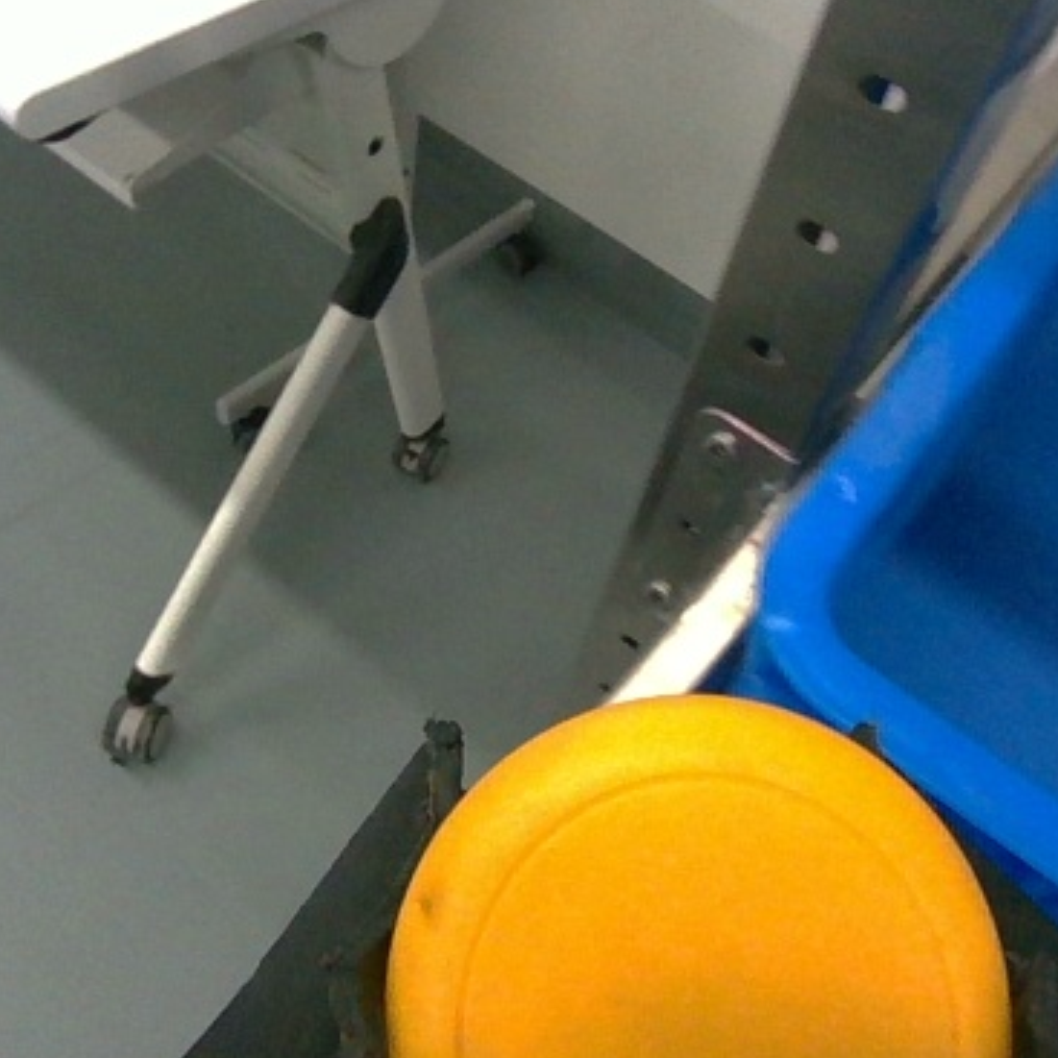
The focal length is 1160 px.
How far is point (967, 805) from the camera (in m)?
0.217
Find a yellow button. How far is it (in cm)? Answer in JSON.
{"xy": [699, 938], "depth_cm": 6.8}
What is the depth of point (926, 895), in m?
0.069
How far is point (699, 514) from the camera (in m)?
0.438
